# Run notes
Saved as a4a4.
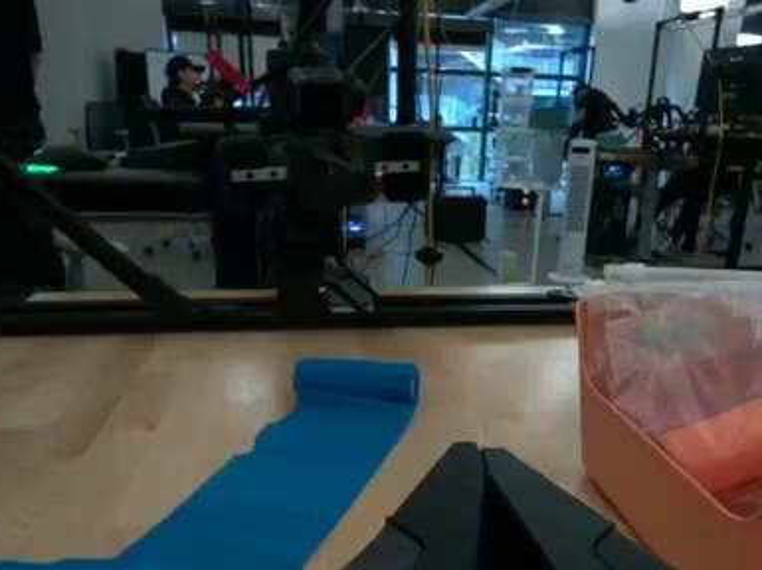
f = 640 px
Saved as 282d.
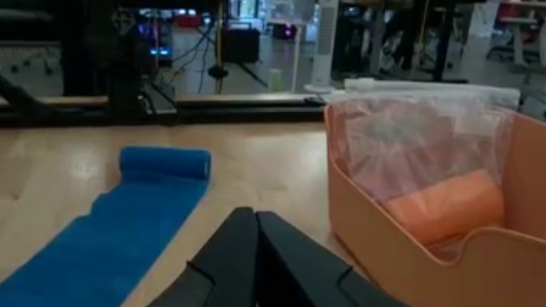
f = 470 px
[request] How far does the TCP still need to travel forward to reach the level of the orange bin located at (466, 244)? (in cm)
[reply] 12.7 centimeters from the fingertips.
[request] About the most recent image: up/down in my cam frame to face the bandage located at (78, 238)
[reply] Down.
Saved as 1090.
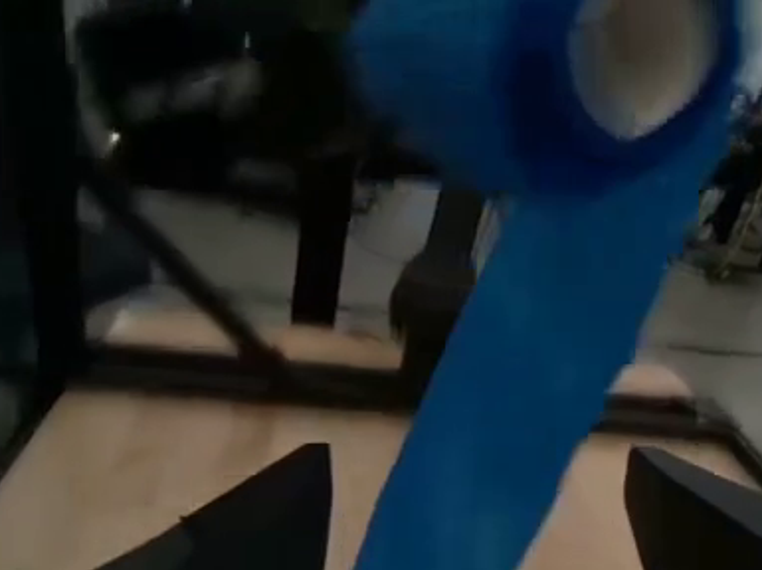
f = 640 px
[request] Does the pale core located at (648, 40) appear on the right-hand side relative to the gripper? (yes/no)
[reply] Yes.
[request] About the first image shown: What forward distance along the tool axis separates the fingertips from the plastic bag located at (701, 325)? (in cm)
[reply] 31.4 centimeters along the approach axis.
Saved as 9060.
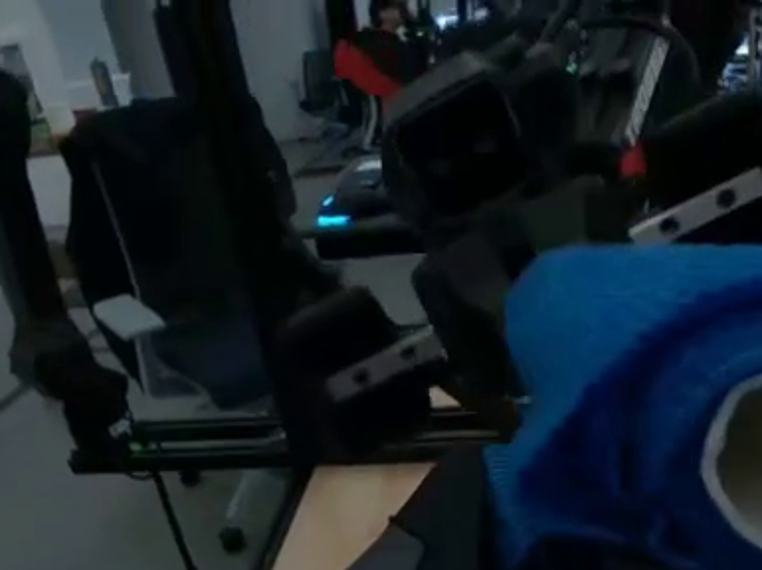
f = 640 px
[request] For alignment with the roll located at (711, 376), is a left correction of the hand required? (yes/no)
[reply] No.
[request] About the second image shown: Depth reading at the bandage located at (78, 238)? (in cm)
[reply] It's 43.0 centimeters away.
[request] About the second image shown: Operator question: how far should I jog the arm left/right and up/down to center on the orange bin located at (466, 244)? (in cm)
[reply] Move the gripper 13.1 centimeters right and 8.6 centimeters down.
